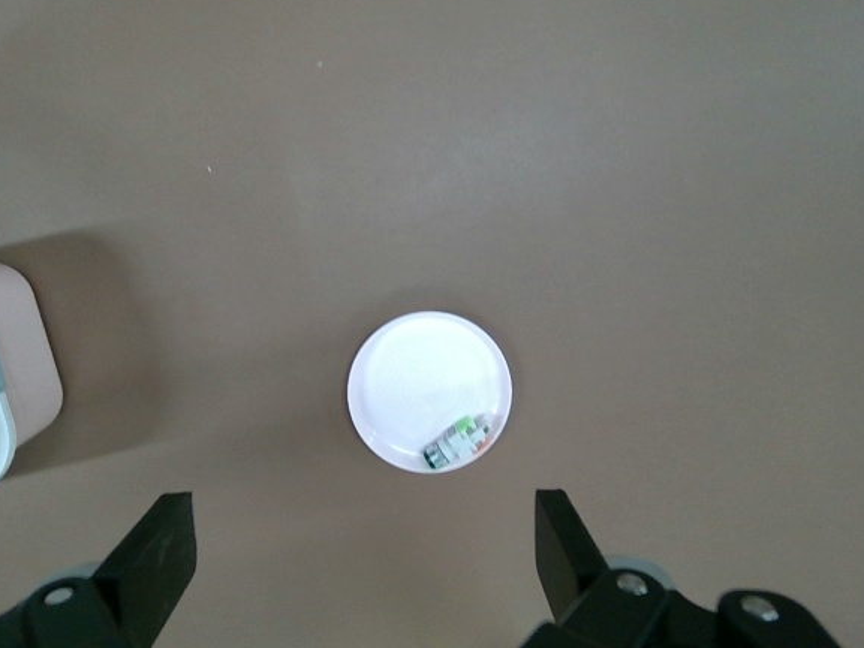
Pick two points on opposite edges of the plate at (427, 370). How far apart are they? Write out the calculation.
Actual size: about 18.4 cm
Edges: (348, 392), (511, 392)
Size in the image = 511 - 348 = 163 px
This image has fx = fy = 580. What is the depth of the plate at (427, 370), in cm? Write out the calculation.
Depth = focal length * actual size / size in the image = 580 * 18.4 / 163 = 65.5 cm
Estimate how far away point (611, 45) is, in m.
0.630
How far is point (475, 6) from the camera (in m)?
0.625
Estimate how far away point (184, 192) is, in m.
0.641
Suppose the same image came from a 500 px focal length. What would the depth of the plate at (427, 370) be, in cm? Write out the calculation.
Depth = focal length * actual size / size in the image = 500 * 18.4 / 163 = 56.4 cm
